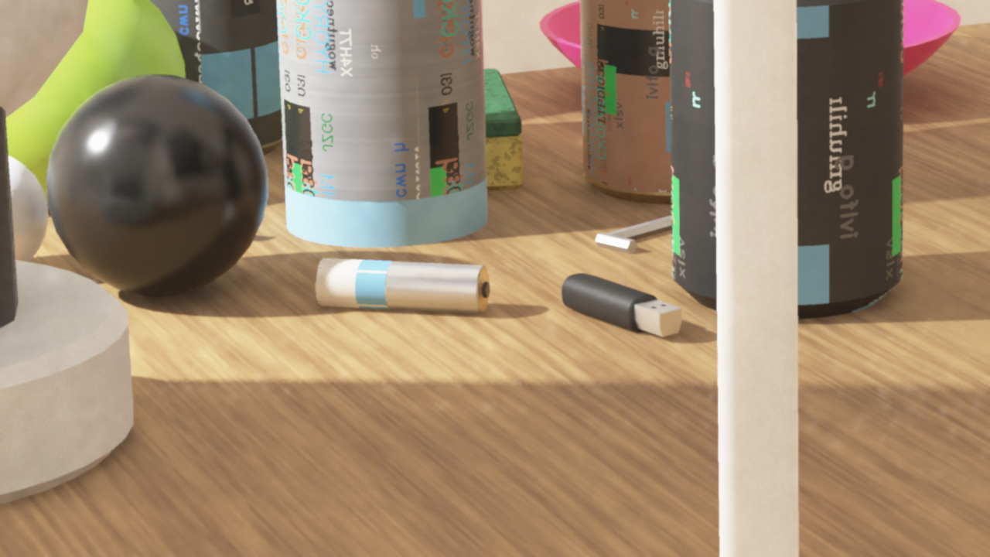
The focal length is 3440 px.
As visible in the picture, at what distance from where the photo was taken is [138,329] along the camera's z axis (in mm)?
1008

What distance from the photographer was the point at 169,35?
1.146 meters

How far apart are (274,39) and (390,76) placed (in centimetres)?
14.3

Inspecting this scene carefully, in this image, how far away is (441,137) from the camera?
1.088m

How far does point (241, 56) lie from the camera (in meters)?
1.199

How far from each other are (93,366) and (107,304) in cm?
3.5

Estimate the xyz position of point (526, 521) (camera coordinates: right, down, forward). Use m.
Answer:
(0.008, 0.059, 0.836)

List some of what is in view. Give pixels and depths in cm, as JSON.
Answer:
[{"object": "ball", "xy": [157, 185], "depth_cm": 100.5}, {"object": "hex key", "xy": [633, 234], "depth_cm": 108.9}]

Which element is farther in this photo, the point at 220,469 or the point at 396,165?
the point at 396,165

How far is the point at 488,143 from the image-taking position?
1.154 metres

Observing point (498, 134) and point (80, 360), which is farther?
point (498, 134)

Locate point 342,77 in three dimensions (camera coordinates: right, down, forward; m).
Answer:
(-0.048, -0.063, 1.079)

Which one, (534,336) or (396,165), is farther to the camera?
(396,165)

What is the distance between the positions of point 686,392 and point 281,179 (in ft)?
0.942

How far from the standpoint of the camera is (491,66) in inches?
169.26

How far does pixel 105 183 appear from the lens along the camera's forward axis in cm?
100.7

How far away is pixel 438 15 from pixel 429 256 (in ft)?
0.248

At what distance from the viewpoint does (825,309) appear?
39.22 inches
